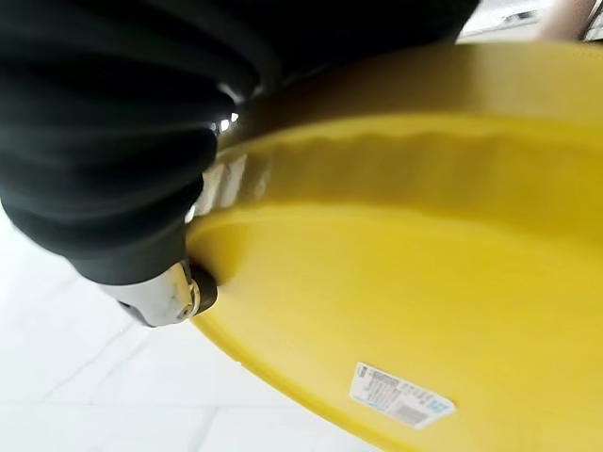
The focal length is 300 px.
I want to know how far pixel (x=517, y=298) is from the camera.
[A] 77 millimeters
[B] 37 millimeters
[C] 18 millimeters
A
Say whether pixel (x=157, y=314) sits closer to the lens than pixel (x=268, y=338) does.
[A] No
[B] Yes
B
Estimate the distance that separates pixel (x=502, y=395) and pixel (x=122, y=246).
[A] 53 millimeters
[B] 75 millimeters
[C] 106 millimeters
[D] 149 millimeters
D
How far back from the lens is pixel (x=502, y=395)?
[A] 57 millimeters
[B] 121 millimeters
B
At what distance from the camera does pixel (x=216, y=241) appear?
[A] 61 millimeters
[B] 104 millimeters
B
